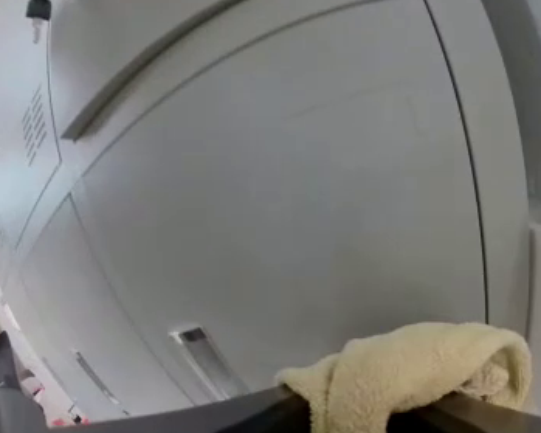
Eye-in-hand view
- Please estimate how far the yellow cloth located at (386, 390) lies from the bottom locker door located at (293, 188).
- Around 3.9 inches.
- Okay, point (369, 362) versus the bottom locker door located at (293, 188): which one's closer to the camera?
- Point (369, 362) sits closer.
- Can you see whether the yellow cloth located at (386, 390) or point (382, 83) is farther from the camera?
- It would be point (382, 83).
- How far do you reckon point (313, 393) is from point (437, 379)?
- 1.8 inches or so.
